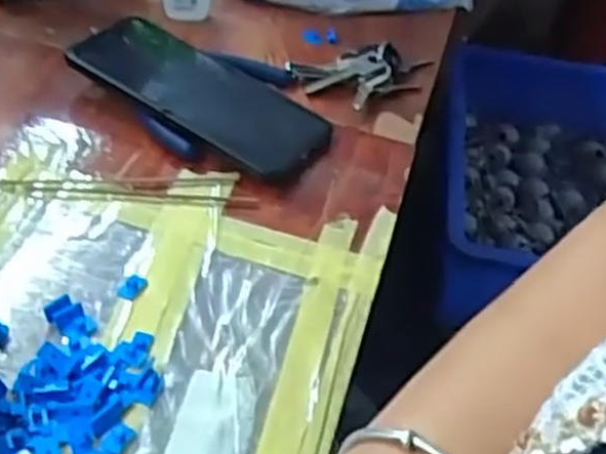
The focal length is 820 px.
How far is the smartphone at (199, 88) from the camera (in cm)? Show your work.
Edges: (98, 31), (314, 162)
Physical size parallel to the image plane ≈ 16.8 cm
Size in pixels = √((314 − 98)² + (162 − 31)²) = 253 px
Distance from the camera = focal length × physical size / size in pixels = 820 × 16.8 / 253 = 54.5 cm
